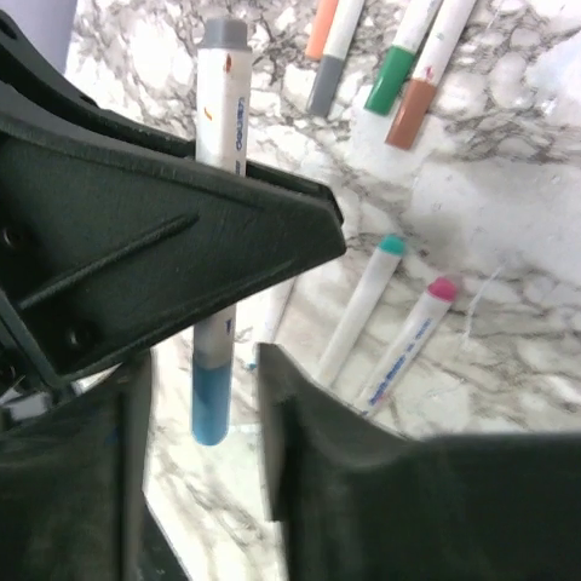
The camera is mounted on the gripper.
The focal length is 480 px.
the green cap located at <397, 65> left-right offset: right 4 inches
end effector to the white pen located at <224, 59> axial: 1 inch
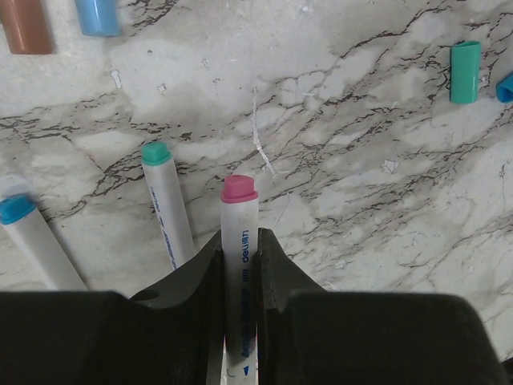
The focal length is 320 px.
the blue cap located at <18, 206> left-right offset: left 3 inches
